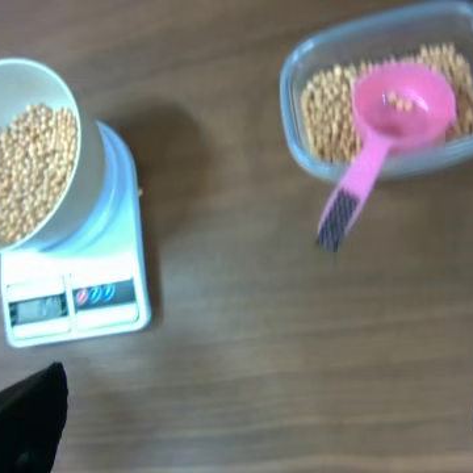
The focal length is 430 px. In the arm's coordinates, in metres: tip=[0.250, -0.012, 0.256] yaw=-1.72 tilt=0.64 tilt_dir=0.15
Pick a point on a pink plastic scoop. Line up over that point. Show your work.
Pink plastic scoop: at (404, 97)
Going straight down, the gripper lands at: (343, 333)
Error right in the picture ≈ 0.054 m
Error up in the picture ≈ 0.184 m
Picture right, in the arm's axes = (cos(yaw), sin(yaw)) = (cos(-1.72), sin(-1.72)) = (-0.149, -0.989)
Picture up, in the arm's axes = (-sin(yaw), cos(yaw)) = (0.989, -0.149)
Move = error right × picture right + error up × picture up = 0.054 × (-0.149, -0.989) + 0.184 × (0.989, -0.149) = (0.174, -0.081) m
New position = tip + move = (0.250, -0.012) + (0.174, -0.081) = (0.424, -0.093) m
Length of the move = √(0.174² + (-0.081)²) = 0.192 m
Lined up already (within 0.02 m)? 0.192 ≥ 0.02, so no
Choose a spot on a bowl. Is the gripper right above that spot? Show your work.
Bowl: at (12, 83)
Going straight down, the gripper lands at: (343, 333)
Error right in the picture ≈ -0.281 m
Error up in the picture ≈ 0.217 m
Picture right, in the arm's axes = (cos(yaw), sin(yaw)) = (cos(-1.72), sin(-1.72)) = (-0.149, -0.989)
Picture up, in the arm's axes = (-sin(yaw), cos(yaw)) = (0.989, -0.149)
Move = error right × picture right + error up × picture up = -0.281 × (-0.149, -0.989) + 0.217 × (0.989, -0.149) = (0.256, 0.246) m
New position = tip + move = (0.250, -0.012) + (0.256, 0.246) = (0.506, 0.234) m
Length of the move = √(0.256² + 0.246²) = 0.355 m
Lined up (within 0.02 m)? 0.355 ≥ 0.02, so no
